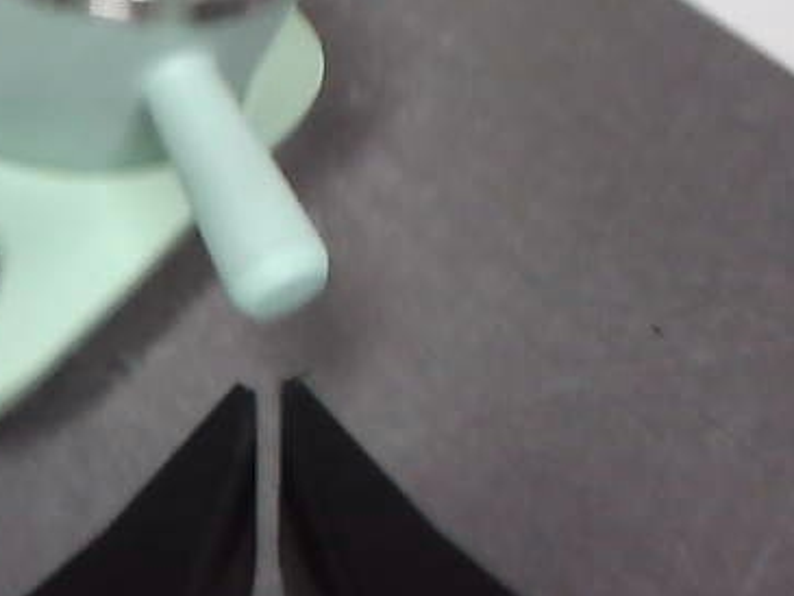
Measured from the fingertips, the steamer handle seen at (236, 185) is 0.168 m away.
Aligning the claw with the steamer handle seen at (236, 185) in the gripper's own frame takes 0.009 m to the left and 0.033 m down.
